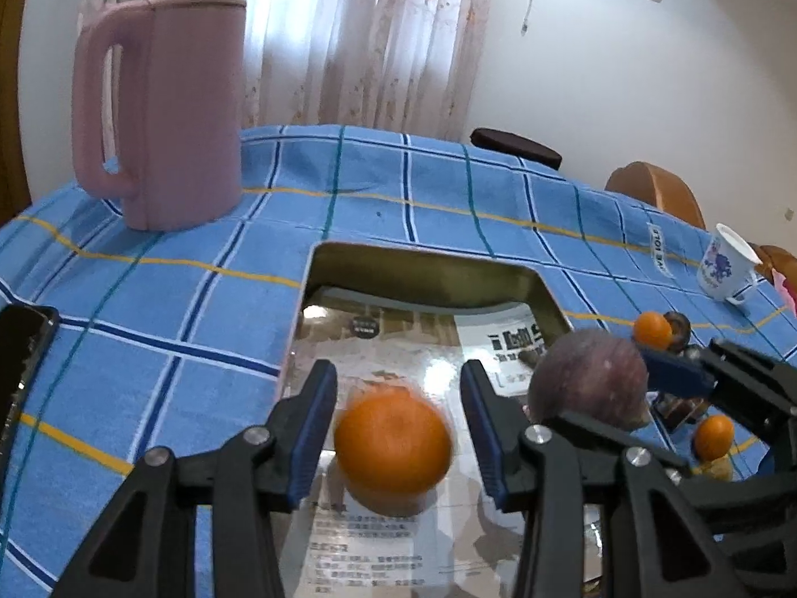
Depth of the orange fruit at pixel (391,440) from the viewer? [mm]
120 millimetres
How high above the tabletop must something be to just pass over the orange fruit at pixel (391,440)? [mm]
36 millimetres
